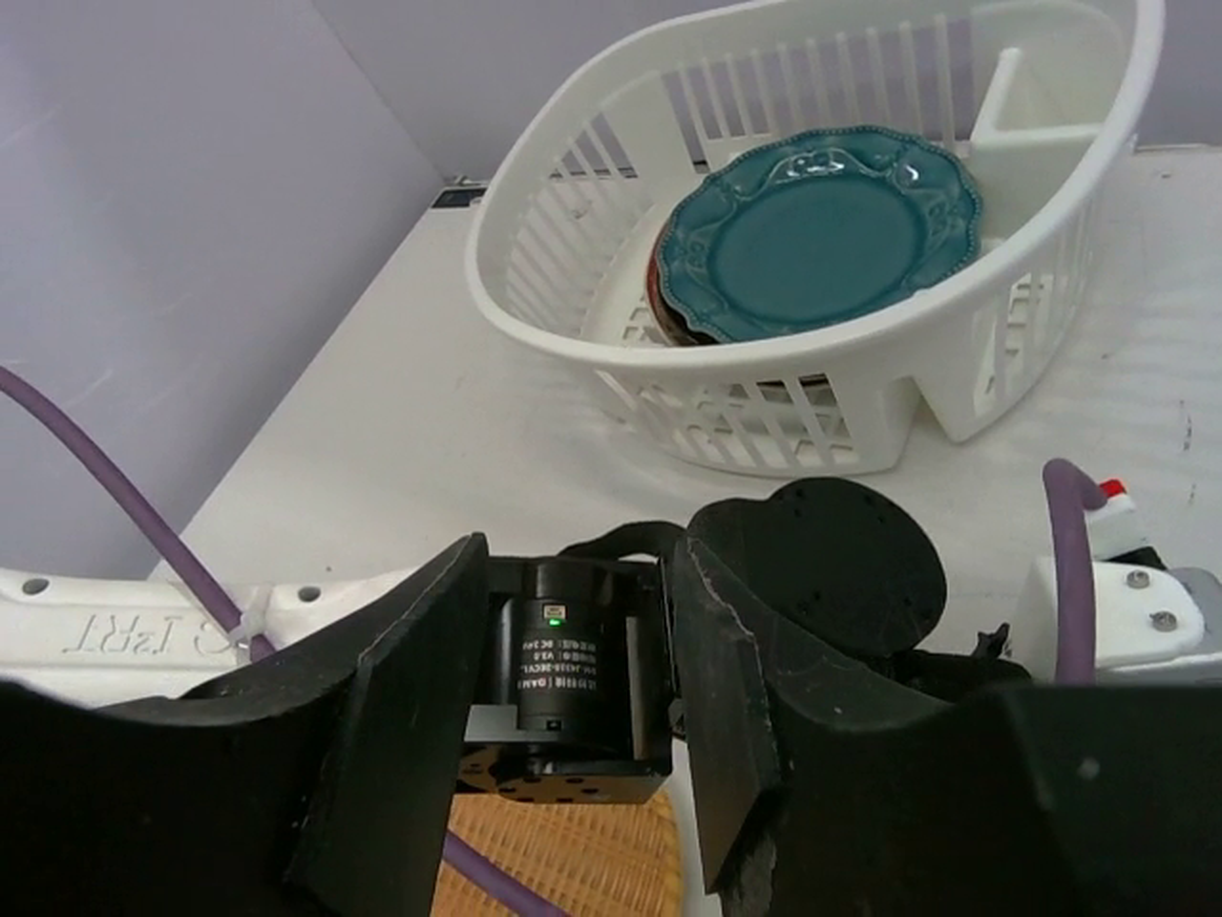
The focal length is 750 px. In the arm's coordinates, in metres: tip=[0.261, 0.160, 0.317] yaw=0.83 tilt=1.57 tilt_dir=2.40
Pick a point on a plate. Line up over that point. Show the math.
Plate: pixel (821, 228)
Where the gripper would land: (866, 857)
Error right in the image ≈ 0.062 m (measured in the arm's xy plane; from this camera angle, the point appears left of the landing spot)
Error up in the image ≈ 0.359 m
Image right, in the arm's axes = (cos(yaw), sin(yaw)) = (cos(0.83), sin(0.83)) = (0.675, 0.738)
Image up, in the arm's axes = (-sin(yaw), cos(yaw)) = (-0.738, 0.675)
Move = error right × image right + error up × image up = 0.062 × (0.675, 0.738) + 0.359 × (-0.738, 0.675) = (-0.223, 0.288) m
Goal = tip + move = (0.261, 0.160) + (-0.223, 0.288) = (0.038, 0.448) m
Distance to move = √((-0.223)² + 0.288²) = 0.364 m
Lined up already (within 0.02 m)? 0.364 ≥ 0.02, so no
